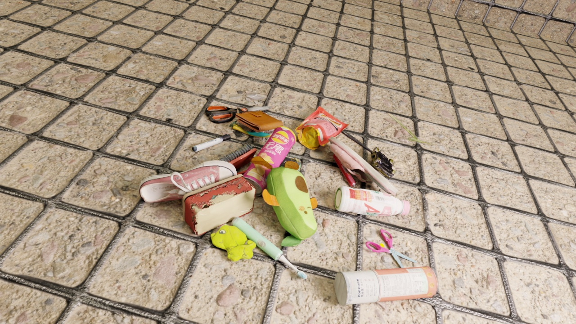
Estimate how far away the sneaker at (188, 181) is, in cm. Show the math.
Edge pixels: (139, 194), (235, 168)
Real size parallel to the image plane ≈ 24.1 cm
Size in the image = √((235 − 139)² + (194 − 168)²) = 99 px
Focal length ≈ 410 px
Depth = focal length × real size / size in the image = 410 × 24.1 / 99 = 99.8 cm
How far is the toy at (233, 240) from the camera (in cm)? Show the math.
Edge pixels: (217, 228), (251, 258)
Real size parallel to the image plane ≈ 10.2 cm
Size in the image = √((251 − 217)² + (258 − 228)²) = 45 px
Depth = focal length × real size / size in the image = 410 × 10.2 / 45 = 92.9 cm
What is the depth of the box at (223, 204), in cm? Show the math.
Edge pixels: (184, 219), (253, 187)
Real size parallel to the image plane ≈ 18.1 cm
Size in the image = √((253 − 184)² + (219 − 187)²) = 76 px
Depth = focal length × real size / size in the image = 410 × 18.1 / 76 = 97.6 cm
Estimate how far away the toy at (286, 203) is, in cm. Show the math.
Edge pixels: (270, 168), (299, 243)
Real size parallel to the image plane ≈ 19.9 cm
Size in the image = √((299 − 270)² + (243 − 168)²) = 80 px
Depth = focal length × real size / size in the image = 410 × 19.9 / 80 = 102.0 cm
